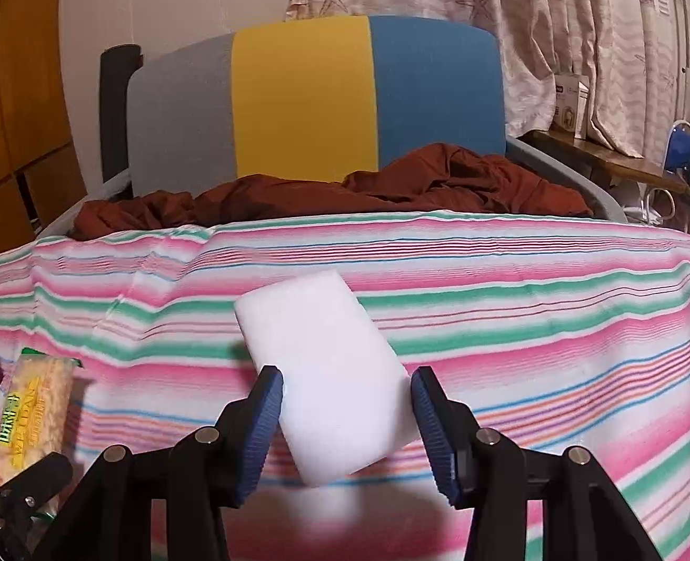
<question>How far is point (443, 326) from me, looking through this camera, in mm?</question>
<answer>206 millimetres.</answer>
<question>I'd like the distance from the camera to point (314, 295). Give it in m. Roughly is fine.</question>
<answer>About 0.15 metres.</answer>
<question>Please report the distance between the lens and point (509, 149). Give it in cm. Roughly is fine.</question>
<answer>Estimated at 77 centimetres.</answer>
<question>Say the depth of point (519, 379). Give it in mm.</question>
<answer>The camera is 166 millimetres from point (519, 379).</answer>
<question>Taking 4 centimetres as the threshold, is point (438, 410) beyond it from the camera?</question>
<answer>Yes</answer>
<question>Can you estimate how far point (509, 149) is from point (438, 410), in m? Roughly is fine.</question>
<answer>~0.90 metres</answer>
